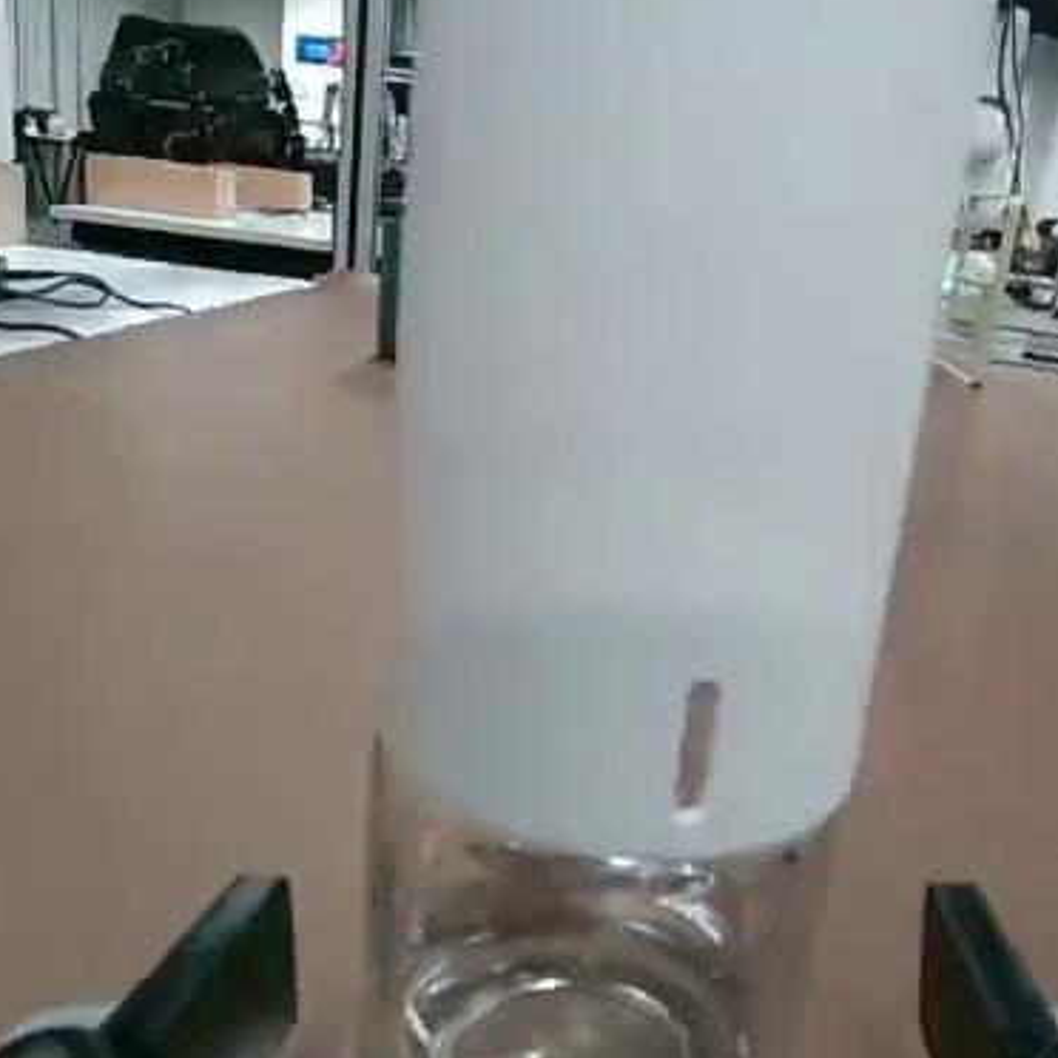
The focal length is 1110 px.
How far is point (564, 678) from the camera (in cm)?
11.4
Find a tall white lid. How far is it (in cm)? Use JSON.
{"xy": [684, 268], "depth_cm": 10.2}
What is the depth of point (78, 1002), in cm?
17.9
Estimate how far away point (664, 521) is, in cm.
10.9
